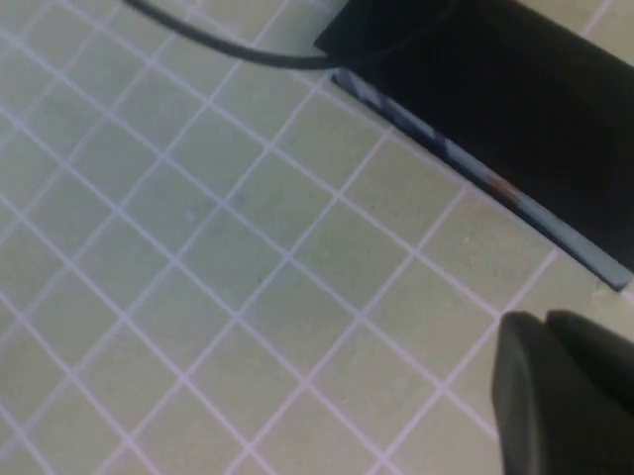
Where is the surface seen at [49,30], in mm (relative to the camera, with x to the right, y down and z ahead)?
(-169, -141, 387)

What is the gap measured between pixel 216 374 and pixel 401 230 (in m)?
0.115

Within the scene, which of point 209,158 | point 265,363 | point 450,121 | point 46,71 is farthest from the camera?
point 46,71

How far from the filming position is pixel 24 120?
0.370 metres

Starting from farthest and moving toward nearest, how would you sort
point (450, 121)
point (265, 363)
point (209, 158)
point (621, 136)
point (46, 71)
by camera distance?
point (46, 71)
point (209, 158)
point (265, 363)
point (450, 121)
point (621, 136)

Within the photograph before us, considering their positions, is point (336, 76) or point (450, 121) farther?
point (336, 76)

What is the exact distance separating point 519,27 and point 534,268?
4.16 inches

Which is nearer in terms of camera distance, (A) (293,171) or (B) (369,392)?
(B) (369,392)

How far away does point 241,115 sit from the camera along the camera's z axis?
33.1 centimetres

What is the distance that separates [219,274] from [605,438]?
10.04 inches

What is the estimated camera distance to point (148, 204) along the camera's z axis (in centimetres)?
33.1

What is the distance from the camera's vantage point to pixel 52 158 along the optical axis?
357 millimetres

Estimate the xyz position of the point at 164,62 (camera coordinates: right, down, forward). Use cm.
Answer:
(-8.8, -11.0, 35.6)

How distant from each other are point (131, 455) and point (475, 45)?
0.819ft

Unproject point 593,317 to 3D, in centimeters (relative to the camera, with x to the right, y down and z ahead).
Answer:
(11.9, 2.8, 25.8)

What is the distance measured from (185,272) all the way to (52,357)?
0.276ft

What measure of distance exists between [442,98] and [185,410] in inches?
7.45

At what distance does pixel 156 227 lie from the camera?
1.069ft

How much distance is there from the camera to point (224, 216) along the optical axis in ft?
1.040

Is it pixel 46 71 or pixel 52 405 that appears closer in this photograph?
pixel 52 405

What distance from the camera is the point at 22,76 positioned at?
381mm

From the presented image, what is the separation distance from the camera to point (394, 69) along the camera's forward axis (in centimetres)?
27.6

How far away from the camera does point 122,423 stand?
0.299 m
